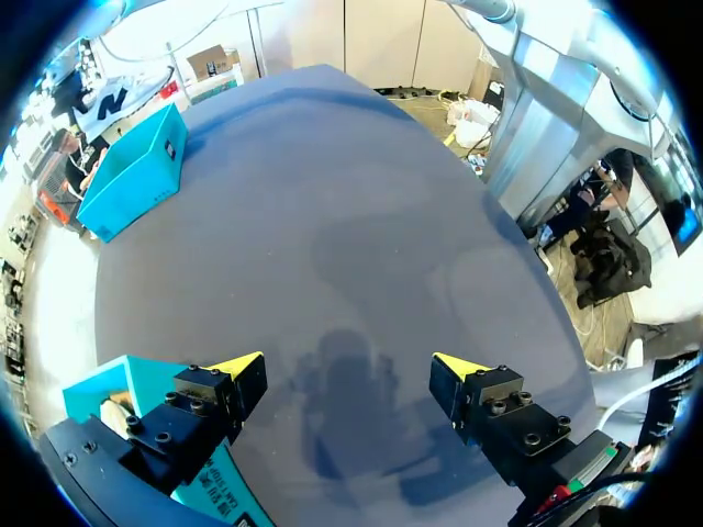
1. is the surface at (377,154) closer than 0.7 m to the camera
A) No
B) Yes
B
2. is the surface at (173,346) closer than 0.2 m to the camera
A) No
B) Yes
A
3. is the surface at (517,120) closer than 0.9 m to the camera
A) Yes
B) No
A
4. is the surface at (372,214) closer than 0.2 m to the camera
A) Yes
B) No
B
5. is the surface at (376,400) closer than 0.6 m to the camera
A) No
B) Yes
B
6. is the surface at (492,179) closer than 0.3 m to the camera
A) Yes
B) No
B
